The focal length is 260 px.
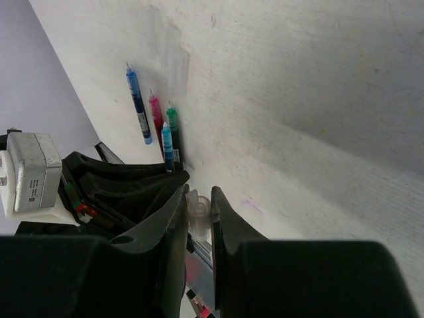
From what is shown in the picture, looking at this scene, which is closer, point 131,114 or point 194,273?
point 131,114

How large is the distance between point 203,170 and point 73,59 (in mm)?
346

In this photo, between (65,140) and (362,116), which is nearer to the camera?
(362,116)

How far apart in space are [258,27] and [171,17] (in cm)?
8.1

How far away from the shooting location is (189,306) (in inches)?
40.48

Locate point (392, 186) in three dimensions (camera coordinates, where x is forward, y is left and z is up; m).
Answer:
(0.130, -0.091, -0.012)

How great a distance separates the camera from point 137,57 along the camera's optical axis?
0.864 feet

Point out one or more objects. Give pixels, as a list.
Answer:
- clear cap (198, 214)

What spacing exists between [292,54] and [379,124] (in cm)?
5.4

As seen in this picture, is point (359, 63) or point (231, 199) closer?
point (359, 63)

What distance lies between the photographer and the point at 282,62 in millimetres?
138

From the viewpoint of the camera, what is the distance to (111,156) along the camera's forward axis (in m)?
0.718

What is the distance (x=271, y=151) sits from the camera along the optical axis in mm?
186

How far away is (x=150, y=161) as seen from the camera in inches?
17.06

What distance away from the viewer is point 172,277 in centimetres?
8.0

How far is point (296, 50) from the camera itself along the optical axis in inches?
5.08

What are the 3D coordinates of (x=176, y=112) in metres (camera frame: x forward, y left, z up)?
(0.263, 0.036, 0.051)

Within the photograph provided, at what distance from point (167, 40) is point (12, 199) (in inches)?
6.22
